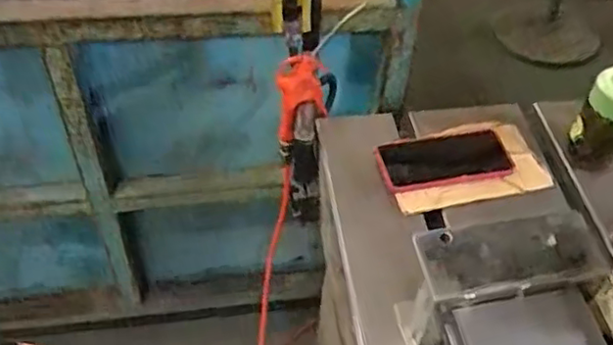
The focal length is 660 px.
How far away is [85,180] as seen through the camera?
132.7 cm

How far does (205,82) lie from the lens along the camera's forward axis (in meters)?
1.19

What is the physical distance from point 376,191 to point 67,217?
2.671ft

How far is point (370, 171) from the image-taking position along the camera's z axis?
33.28 inches

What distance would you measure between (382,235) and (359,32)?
0.46 metres

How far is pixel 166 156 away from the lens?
1.36m

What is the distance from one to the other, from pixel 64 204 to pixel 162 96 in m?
0.34

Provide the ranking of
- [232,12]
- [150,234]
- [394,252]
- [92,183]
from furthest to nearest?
[150,234], [92,183], [232,12], [394,252]

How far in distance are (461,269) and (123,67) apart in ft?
2.47

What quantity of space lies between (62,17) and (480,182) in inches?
26.18

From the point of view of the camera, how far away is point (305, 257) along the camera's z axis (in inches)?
65.11

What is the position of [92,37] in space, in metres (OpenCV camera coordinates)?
(-0.339, -0.213, 1.038)

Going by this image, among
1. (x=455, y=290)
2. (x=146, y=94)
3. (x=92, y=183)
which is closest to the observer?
(x=455, y=290)

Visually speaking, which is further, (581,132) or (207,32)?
(207,32)

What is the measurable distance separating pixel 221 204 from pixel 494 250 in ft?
3.03

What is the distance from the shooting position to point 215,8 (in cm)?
101.9

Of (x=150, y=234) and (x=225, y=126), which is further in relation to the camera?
(x=150, y=234)

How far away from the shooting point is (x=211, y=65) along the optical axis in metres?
1.14

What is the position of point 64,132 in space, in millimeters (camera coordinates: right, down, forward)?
(-457, -75, 1237)

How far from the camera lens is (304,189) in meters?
0.92

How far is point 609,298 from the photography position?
1.955 feet

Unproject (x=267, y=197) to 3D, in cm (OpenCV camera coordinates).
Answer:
(-8.5, 5.5, 143.5)

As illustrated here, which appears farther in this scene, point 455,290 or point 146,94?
point 146,94
